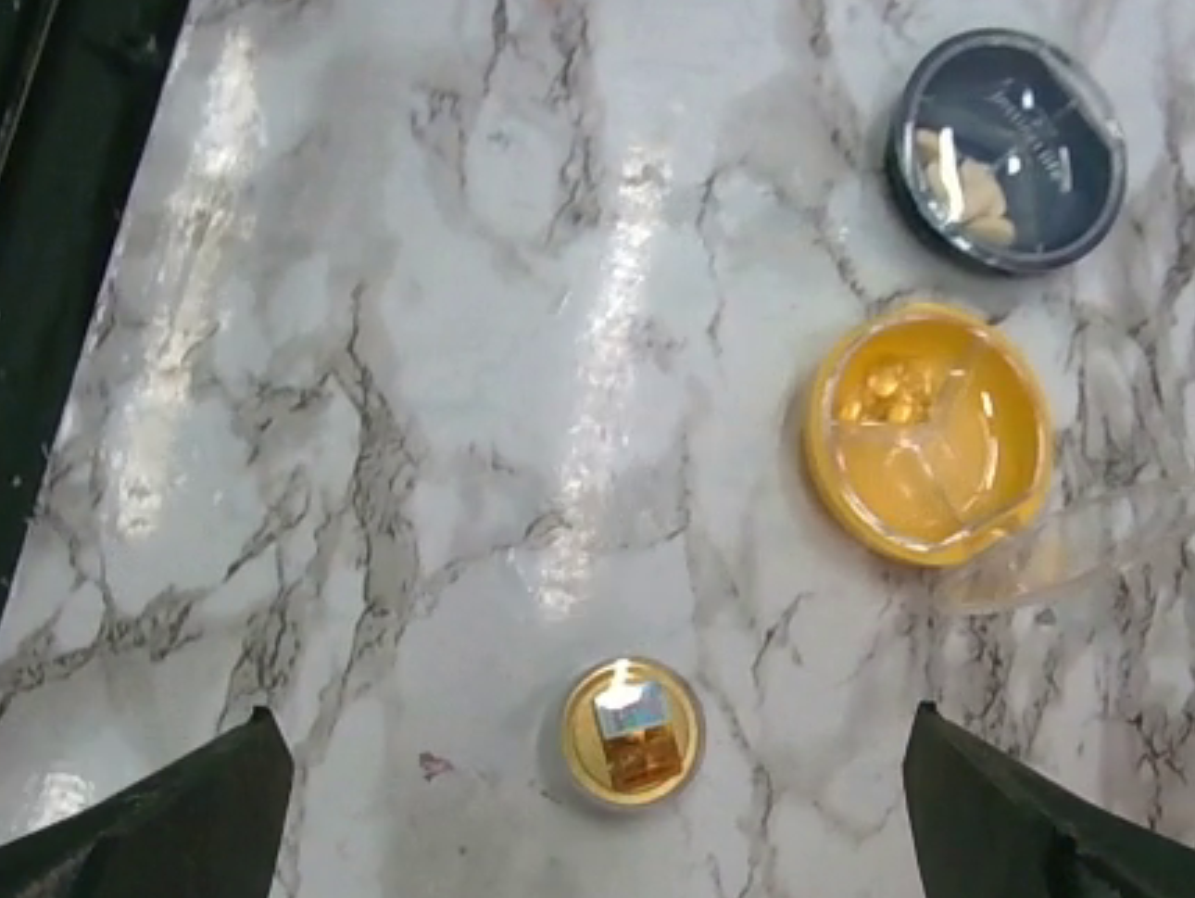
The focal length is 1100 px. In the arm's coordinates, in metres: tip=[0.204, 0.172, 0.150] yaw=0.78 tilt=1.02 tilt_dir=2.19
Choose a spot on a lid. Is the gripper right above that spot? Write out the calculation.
Lid: at (1007, 159)
Going straight down, the gripper lands at: (478, 755)
Offset right in the picture ≈ 0.153 m
Offset up in the picture ≈ 0.173 m
Picture right, in the arm's axes = (cos(yaw), sin(yaw)) = (cos(0.78), sin(0.78)) = (0.711, 0.703)
Picture up, in the arm's axes = (-sin(yaw), cos(yaw)) = (-0.703, 0.711)
Move = offset right * picture right + offset up * picture up = 0.153 * (0.711, 0.703) + 0.173 * (-0.703, 0.711) = (-0.013, 0.231) m
Target = tip + move = (0.204, 0.172) + (-0.013, 0.231) = (0.191, 0.403) m
Distance to move = sqrt((-0.013)^2 + 0.231^2) = 0.231 m
Lined up (within 0.02 m)? 0.231 >= 0.02, so no
